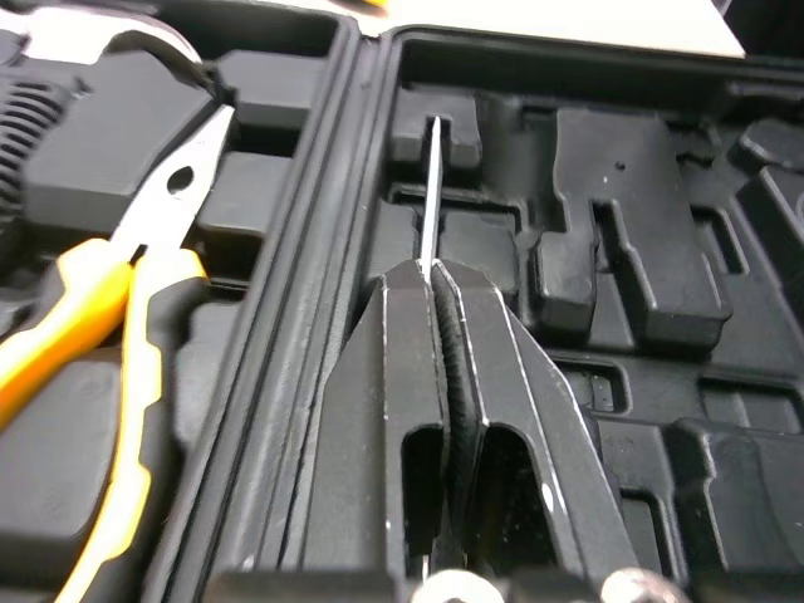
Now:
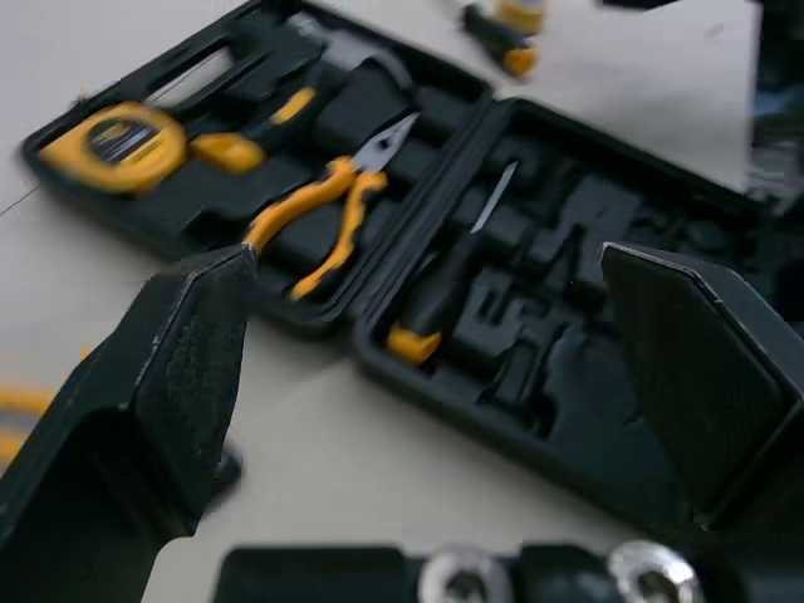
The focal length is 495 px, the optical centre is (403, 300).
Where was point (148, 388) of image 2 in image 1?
on the gripper
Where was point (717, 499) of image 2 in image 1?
on the gripper
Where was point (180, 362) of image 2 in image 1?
on the gripper
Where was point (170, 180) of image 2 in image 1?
out of view
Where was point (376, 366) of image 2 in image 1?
out of view
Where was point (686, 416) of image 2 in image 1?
on the gripper
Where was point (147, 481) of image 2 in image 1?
on the gripper
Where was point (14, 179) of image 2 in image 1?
out of view
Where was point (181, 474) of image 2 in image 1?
on the gripper
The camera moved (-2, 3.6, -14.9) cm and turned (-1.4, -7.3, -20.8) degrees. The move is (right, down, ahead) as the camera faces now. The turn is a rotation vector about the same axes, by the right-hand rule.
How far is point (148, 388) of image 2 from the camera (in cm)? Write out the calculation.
Same point in image 1: it moves with the camera, so can't triangulate
Depth ≈ 5.7 cm
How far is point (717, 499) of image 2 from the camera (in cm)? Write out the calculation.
Same point in image 1: it moves with the camera, so can't triangulate
Depth ≈ 6.5 cm
